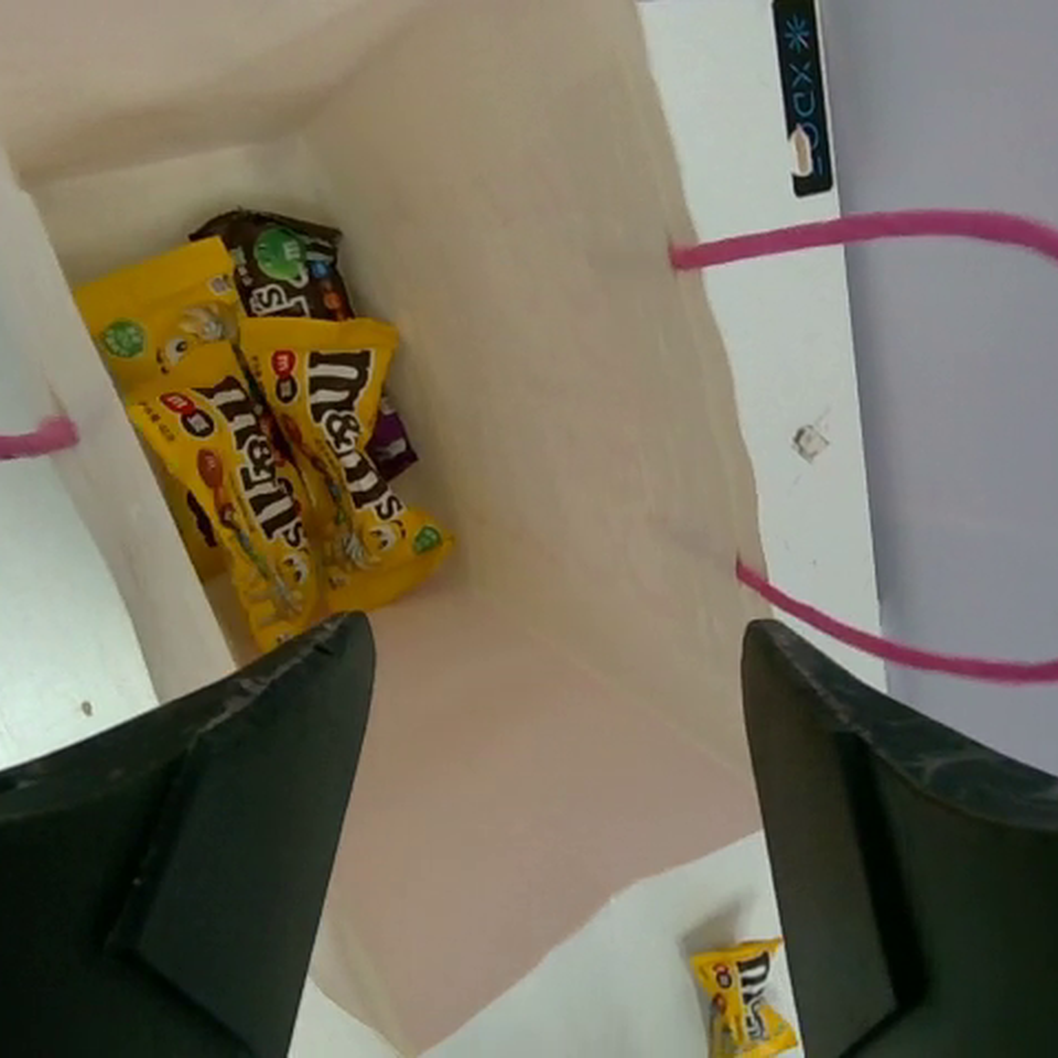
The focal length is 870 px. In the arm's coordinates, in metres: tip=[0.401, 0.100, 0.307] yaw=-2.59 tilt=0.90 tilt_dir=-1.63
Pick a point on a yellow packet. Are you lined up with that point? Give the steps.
Yellow packet: pixel (320, 369)
Where the gripper would land if it went straight down: (212, 484)
Error right in the picture ≈ 0.043 m
Error up in the picture ≈ 0.047 m
Picture right, in the arm's axes = (cos(yaw), sin(yaw)) = (cos(-2.59), sin(-2.59)) = (-0.852, -0.524)
Picture up, in the arm's axes = (-sin(yaw), cos(yaw)) = (0.524, -0.852)
Move = error right * picture right + error up * picture up = 0.043 * (-0.852, -0.524) + 0.047 * (0.524, -0.852) = (-0.012, -0.063) m
Target = tip + move = (0.401, 0.100) + (-0.012, -0.063) = (0.389, 0.037) m
Distance to move = sqrt((-0.012)^2 + (-0.063)^2) = 0.064 m
Lined up (within 0.02 m)? 0.064 >= 0.02, so no
